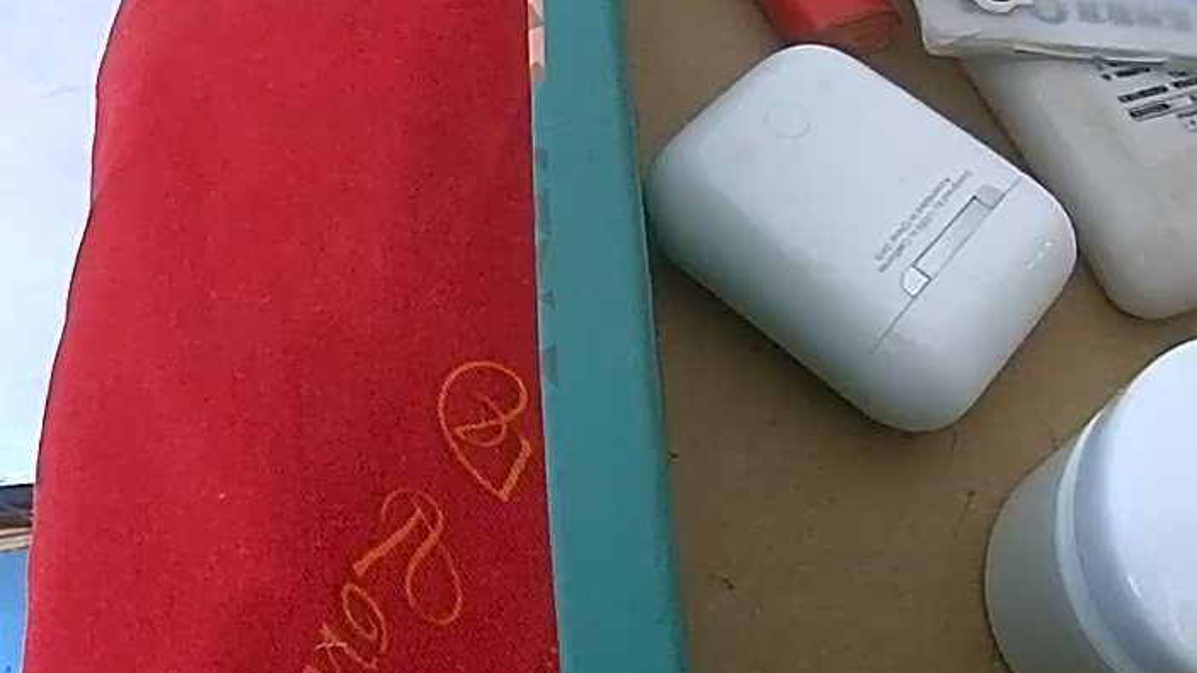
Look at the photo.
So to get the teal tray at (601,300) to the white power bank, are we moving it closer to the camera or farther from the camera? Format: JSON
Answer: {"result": "farther"}
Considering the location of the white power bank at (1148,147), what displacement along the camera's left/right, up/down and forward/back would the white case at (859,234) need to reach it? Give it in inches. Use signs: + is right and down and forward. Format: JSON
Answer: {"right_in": 1.9, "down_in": -0.8, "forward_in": 0.6}
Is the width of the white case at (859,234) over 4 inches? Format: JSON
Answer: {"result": false}
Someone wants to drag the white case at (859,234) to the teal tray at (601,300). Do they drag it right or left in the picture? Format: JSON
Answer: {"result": "left"}
